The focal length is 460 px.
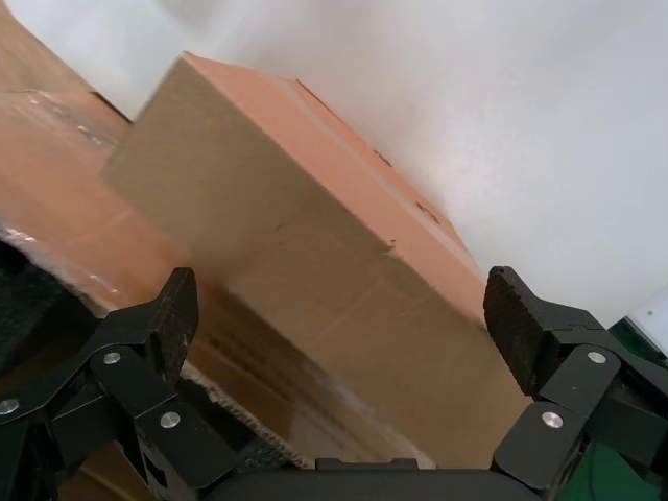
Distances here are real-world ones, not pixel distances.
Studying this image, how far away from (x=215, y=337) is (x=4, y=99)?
0.651ft

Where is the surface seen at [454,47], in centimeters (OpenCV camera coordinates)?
(9.2, -15.6, 35.5)

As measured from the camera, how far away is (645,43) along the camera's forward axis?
0.359m

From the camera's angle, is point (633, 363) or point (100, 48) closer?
point (633, 363)

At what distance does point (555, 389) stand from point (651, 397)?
2.4cm

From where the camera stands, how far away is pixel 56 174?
0.249 metres

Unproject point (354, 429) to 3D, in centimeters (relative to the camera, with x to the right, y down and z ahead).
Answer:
(1.3, 11.6, 29.2)

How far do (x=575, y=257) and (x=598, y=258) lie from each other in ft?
0.069

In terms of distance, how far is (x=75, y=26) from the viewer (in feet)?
1.105

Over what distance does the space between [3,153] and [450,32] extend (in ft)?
1.023

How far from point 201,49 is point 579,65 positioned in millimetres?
293

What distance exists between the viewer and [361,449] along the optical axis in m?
0.288

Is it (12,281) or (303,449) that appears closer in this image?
(303,449)

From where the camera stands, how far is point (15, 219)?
203mm

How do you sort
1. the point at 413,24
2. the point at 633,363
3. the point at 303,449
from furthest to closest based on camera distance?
the point at 413,24 > the point at 303,449 > the point at 633,363

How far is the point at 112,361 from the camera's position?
103mm

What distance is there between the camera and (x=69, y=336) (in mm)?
444

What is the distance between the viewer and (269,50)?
0.351 metres

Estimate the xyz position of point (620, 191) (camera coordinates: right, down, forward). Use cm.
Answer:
(24.6, -5.1, 40.5)

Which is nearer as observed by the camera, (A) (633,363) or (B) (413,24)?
(A) (633,363)

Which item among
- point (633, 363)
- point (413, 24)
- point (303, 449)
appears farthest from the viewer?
point (413, 24)

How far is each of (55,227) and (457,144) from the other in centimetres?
30.3

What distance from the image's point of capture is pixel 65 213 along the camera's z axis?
0.230m
